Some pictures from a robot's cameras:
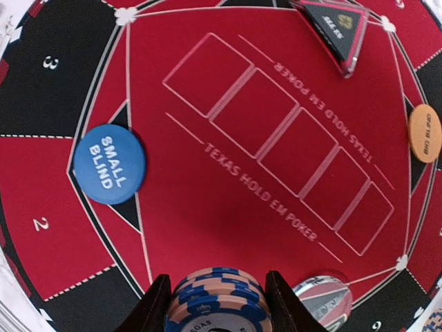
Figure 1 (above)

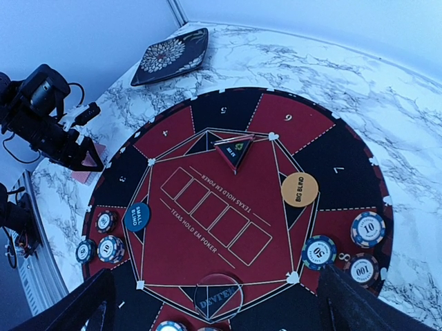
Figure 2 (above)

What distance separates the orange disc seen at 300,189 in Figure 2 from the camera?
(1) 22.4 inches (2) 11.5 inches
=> 2
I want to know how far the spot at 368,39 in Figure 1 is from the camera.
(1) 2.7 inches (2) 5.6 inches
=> 2
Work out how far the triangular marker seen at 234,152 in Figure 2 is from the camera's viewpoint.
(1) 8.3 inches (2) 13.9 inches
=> 2
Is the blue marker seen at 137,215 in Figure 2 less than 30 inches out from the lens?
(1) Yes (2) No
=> 1
